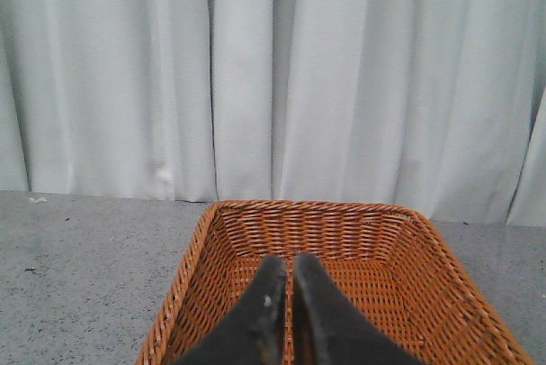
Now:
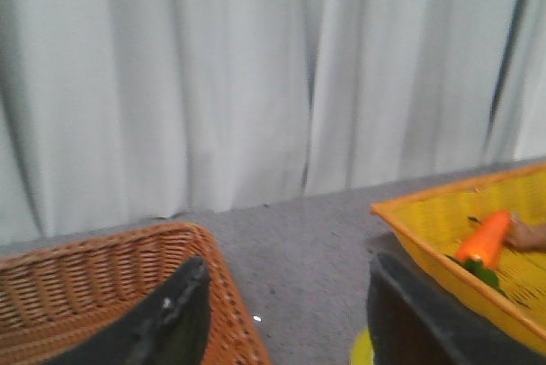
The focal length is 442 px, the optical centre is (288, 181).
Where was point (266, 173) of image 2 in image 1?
[474, 190]
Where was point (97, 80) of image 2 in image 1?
[348, 81]
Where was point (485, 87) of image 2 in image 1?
out of view
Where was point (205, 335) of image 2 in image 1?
on the gripper
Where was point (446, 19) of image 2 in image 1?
out of view
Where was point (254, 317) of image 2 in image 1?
hidden
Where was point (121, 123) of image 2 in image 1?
[357, 119]
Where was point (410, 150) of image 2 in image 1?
out of view
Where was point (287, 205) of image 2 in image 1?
[488, 226]
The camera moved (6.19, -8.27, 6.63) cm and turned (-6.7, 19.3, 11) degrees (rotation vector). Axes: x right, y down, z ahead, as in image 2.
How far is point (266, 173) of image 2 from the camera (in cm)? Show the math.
Match in image 1: (474, 190)
Lens distortion: small
Corrected for the turn = (474, 190) rotated by (6.7, -19.3, -11) degrees = (310, 120)
Shift in y = 120 - 173 = -53 px
Pixels from centre = 120 - 181 = -61 px
Depth = (focal length · move down - pixels from centre · move ahead) / shift = (442 · (-8.27) - (-61) · 6.63) / (-53) = (-3655.34 - (-404.43)) / (-53) = -3250.91 / (-53) = 61.3 cm
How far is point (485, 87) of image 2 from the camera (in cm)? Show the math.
Match in image 1: out of view, so can't triangulate
Depth ≈ 70.9 cm
